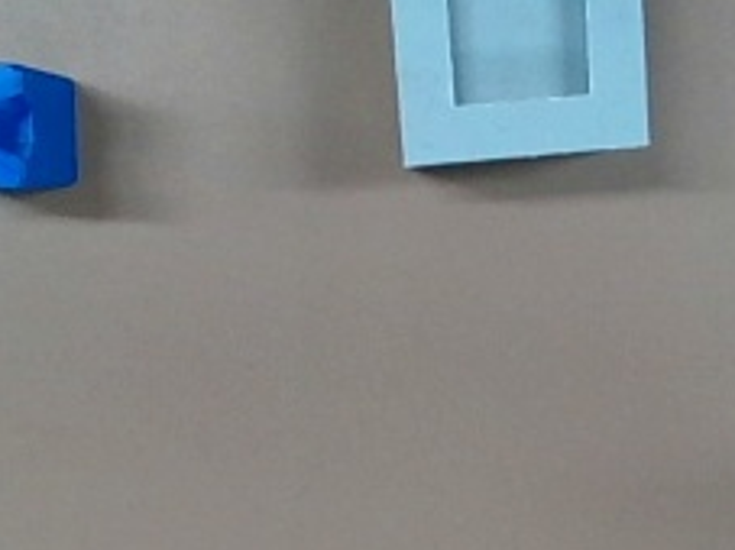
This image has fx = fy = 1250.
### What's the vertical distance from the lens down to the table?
around 54.2 cm

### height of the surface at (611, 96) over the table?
around 7.7 cm

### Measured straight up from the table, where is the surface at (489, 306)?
around 0.0 cm

